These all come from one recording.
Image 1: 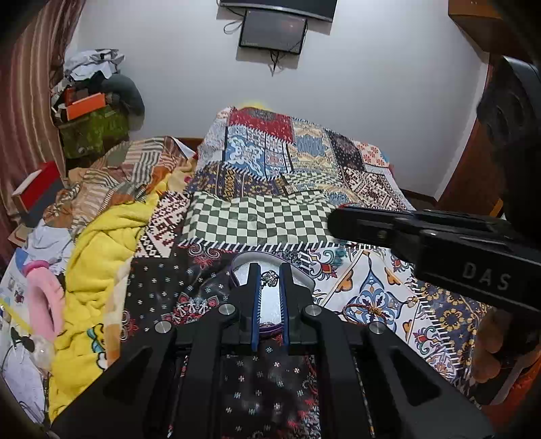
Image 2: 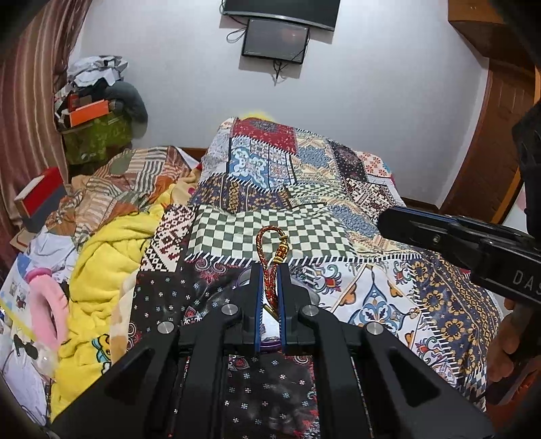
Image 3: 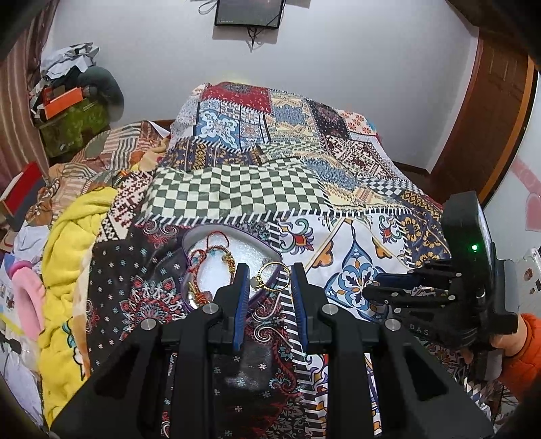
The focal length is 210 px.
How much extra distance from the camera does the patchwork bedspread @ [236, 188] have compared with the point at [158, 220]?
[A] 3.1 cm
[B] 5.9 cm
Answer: [B] 5.9 cm
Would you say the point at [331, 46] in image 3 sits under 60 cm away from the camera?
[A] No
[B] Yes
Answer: [A] No
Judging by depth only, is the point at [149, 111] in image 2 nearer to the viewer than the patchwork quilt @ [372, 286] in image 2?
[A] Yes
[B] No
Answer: [B] No
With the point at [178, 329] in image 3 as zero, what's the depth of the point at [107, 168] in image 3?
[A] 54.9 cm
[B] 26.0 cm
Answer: [A] 54.9 cm
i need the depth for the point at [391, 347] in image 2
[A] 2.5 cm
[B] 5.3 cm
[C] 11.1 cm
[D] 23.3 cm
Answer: [B] 5.3 cm
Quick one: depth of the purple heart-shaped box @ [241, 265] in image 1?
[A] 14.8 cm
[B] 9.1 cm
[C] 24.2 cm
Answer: [C] 24.2 cm
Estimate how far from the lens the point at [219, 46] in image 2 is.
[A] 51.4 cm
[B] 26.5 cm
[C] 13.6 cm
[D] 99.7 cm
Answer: [D] 99.7 cm
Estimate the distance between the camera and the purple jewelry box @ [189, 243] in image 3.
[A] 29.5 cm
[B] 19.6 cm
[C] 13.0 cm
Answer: [B] 19.6 cm
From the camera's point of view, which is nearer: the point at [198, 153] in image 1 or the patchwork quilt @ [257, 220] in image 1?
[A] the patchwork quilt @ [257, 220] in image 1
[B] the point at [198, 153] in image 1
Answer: [A] the patchwork quilt @ [257, 220] in image 1
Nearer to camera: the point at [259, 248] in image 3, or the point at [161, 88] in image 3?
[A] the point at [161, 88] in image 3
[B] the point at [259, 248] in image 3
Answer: [B] the point at [259, 248] in image 3
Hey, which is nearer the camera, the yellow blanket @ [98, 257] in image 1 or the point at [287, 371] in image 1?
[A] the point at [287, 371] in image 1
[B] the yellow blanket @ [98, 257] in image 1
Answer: [A] the point at [287, 371] in image 1
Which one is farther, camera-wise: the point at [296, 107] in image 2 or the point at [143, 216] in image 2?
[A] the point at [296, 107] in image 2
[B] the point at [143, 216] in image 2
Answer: [A] the point at [296, 107] in image 2
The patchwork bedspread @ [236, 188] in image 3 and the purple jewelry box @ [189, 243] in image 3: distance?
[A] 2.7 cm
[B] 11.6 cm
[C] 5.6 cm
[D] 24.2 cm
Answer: [B] 11.6 cm
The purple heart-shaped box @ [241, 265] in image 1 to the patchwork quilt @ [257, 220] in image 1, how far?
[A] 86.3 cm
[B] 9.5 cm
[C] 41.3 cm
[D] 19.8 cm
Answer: [B] 9.5 cm
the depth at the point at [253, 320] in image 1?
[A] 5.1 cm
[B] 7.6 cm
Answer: [B] 7.6 cm
